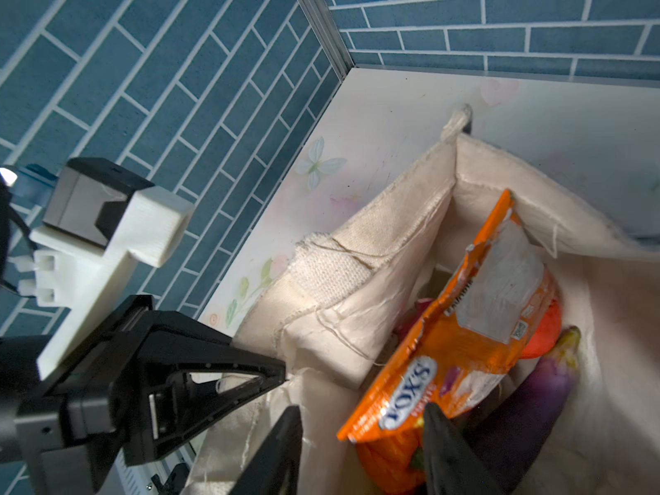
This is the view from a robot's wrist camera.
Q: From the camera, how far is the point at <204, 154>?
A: 52.6 centimetres
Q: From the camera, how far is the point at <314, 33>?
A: 58.8 centimetres
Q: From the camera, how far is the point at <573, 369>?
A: 21.8 centimetres
